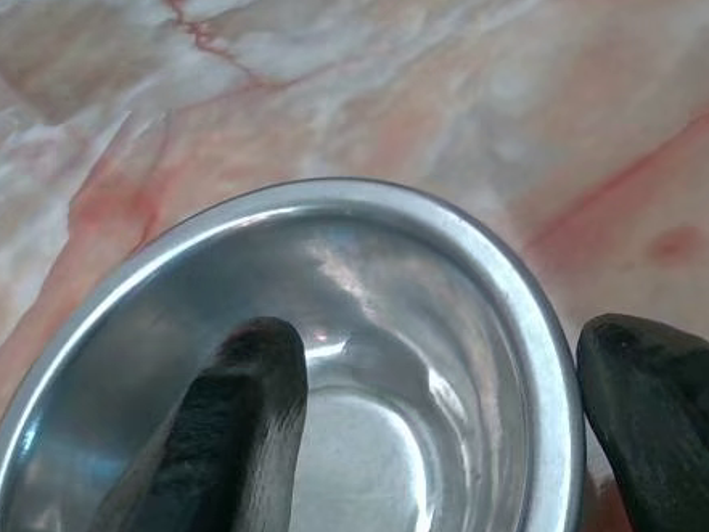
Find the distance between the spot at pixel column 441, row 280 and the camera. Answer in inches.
5.0
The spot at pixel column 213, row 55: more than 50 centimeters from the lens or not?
no
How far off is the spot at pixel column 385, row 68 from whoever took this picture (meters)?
0.242
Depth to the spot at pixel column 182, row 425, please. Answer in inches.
2.6
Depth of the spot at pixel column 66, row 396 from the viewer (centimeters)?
13.8
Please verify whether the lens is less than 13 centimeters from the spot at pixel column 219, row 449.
yes
